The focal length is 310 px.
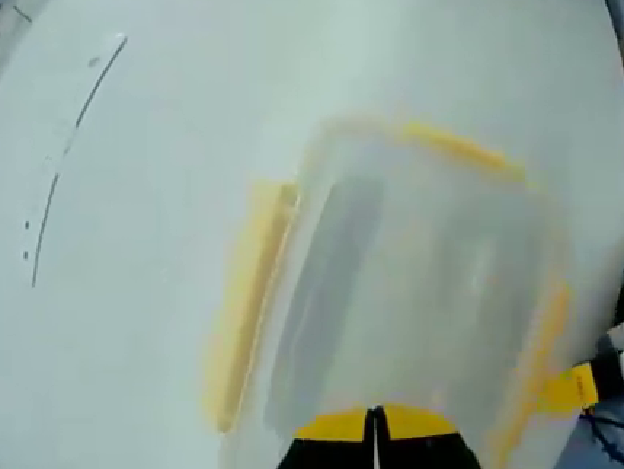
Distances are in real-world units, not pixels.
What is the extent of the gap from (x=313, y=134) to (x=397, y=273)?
113mm

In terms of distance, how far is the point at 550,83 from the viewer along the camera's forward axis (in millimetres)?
194

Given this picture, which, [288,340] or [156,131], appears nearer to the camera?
[288,340]

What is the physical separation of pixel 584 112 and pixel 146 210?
397mm

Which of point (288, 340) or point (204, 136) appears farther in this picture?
point (204, 136)

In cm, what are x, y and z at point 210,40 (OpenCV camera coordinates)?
(-10.5, -18.3, 23.8)

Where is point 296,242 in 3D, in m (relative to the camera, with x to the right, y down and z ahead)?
(-0.011, 0.005, 0.203)

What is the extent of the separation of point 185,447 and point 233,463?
45 millimetres

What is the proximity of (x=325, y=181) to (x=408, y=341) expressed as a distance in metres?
0.121

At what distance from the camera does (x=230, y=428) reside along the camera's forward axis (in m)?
0.192

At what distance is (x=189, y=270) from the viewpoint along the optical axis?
0.692 ft

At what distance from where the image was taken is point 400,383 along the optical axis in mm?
183

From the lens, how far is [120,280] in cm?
21.9

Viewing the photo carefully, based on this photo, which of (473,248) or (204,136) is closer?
(473,248)

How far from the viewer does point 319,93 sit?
8.47 inches

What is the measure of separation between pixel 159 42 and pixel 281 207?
24.1 cm

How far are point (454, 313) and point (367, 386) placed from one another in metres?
0.078

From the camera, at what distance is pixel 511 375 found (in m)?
0.172

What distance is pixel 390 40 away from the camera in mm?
215

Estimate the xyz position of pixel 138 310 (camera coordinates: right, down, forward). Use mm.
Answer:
(-142, 56, 214)

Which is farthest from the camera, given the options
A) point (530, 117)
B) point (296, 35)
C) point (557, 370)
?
point (296, 35)

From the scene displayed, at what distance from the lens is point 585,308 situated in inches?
6.64

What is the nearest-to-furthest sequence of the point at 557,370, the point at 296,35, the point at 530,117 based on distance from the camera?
the point at 557,370, the point at 530,117, the point at 296,35
